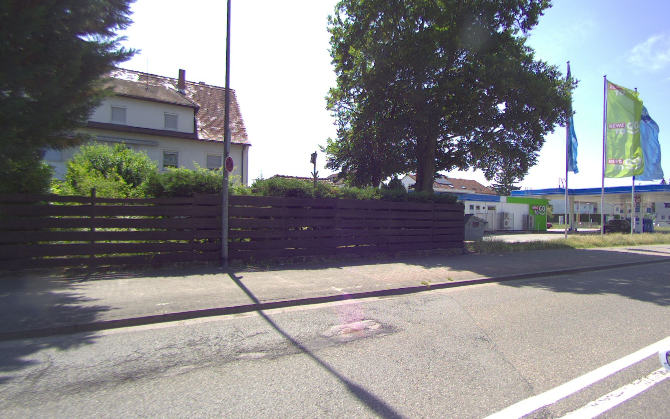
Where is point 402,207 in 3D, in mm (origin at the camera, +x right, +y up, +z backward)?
(2360, 56, -12072)

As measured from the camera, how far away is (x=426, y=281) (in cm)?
755

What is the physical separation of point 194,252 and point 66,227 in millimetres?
2904

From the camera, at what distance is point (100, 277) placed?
739 cm

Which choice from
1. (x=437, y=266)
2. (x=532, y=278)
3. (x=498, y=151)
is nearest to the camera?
(x=532, y=278)

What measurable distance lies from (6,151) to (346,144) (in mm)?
15458

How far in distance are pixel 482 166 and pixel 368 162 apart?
7.28m

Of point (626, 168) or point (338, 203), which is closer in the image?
point (338, 203)

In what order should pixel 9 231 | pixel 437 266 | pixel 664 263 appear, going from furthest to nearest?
pixel 664 263 > pixel 437 266 > pixel 9 231

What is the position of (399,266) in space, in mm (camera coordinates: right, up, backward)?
(1764, -1493, -9454)

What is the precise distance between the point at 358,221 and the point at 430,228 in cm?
319

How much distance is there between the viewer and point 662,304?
601cm

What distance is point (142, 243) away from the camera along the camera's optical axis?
819 cm

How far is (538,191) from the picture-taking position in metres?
42.5

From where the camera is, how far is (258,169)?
14655 mm

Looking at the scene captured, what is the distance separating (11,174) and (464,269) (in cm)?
1062

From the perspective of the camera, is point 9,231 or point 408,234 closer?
point 9,231

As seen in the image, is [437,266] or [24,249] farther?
[437,266]

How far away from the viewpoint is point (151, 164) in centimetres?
2003

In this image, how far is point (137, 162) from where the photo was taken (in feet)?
67.1

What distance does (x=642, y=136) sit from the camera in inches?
918

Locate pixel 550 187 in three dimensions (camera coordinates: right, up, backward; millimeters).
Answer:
(25689, 2481, -41260)

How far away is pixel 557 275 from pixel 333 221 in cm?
627
